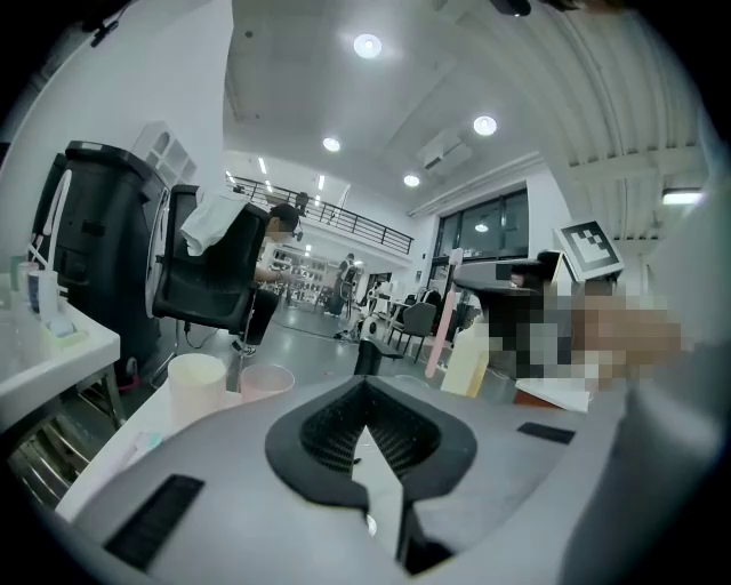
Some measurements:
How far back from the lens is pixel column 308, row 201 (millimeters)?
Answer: 5359 mm.
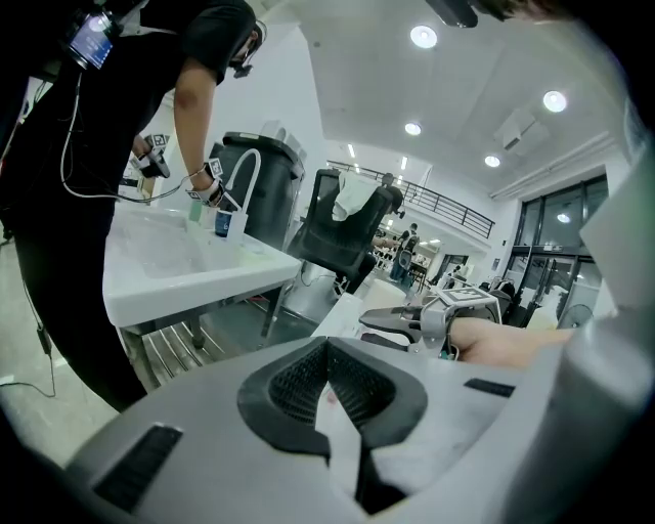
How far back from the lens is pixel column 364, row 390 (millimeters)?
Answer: 68 mm.
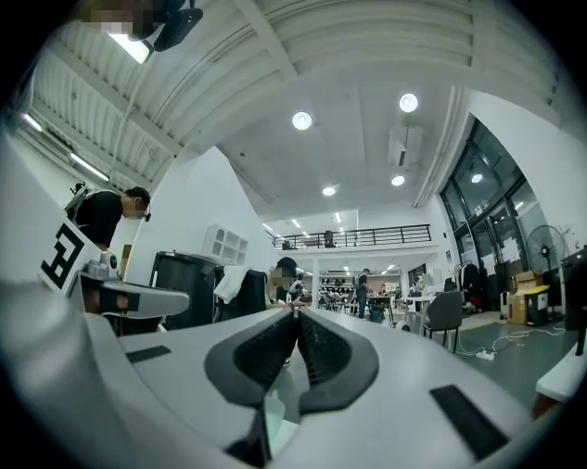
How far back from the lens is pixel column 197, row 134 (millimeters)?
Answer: 1350 mm.
